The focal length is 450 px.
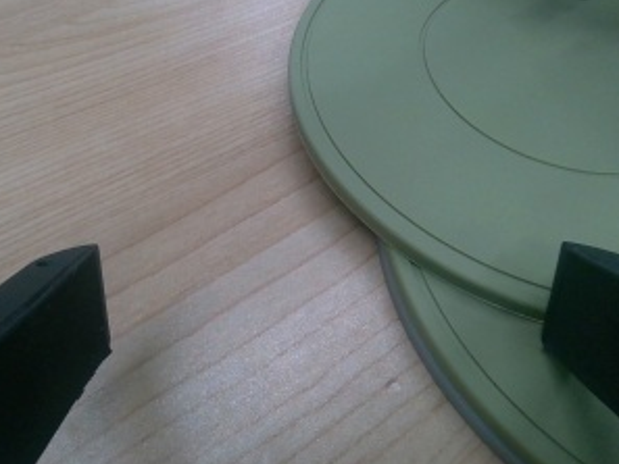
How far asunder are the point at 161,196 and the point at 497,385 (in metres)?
0.10

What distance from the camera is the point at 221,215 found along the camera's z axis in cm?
12.6

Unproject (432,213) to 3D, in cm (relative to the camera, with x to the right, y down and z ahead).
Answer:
(2.6, -0.4, 10.0)

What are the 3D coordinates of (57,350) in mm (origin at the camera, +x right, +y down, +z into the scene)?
(-40, 19, 69)

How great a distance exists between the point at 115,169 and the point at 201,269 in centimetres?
4.4

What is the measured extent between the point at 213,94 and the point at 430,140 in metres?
0.08

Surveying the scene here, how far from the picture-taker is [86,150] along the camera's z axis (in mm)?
135

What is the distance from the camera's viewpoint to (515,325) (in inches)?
3.61

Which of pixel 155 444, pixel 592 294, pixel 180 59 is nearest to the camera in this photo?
pixel 592 294

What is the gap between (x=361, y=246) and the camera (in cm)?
12.4

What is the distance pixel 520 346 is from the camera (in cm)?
9.0

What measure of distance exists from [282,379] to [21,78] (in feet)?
0.45

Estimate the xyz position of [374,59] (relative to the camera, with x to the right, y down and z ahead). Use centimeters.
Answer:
(1.8, -4.8, 12.8)

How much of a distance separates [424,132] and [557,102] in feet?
0.13

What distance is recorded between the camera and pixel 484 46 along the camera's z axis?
0.14 meters

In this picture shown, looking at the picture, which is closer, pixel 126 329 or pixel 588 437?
pixel 588 437

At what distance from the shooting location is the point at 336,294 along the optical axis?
0.12 metres

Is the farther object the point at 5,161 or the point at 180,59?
the point at 180,59

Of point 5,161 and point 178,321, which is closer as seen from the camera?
point 178,321

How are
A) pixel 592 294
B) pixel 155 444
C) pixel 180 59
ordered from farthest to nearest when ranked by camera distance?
pixel 180 59
pixel 155 444
pixel 592 294

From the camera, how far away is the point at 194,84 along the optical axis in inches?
5.94

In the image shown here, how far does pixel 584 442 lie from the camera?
82 millimetres

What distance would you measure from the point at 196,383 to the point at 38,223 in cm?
6.6
